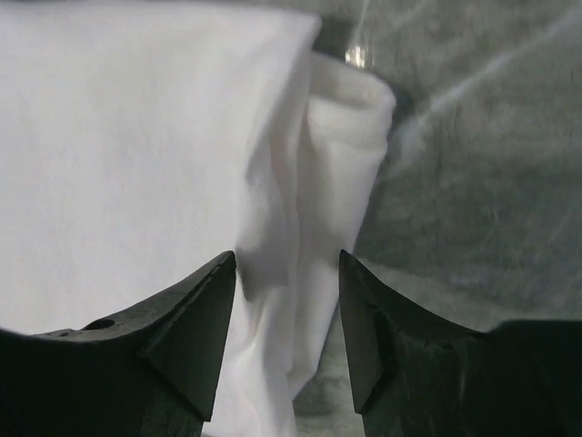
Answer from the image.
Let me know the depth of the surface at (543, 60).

It's 10.9 cm away.

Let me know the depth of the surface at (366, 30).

It's 12.4 cm away.

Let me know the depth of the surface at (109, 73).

It's 14.8 cm away.

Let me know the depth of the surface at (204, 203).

It's 15.9 cm away.

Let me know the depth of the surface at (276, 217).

It's 14.0 cm away.

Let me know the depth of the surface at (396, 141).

It's 13.4 cm away.

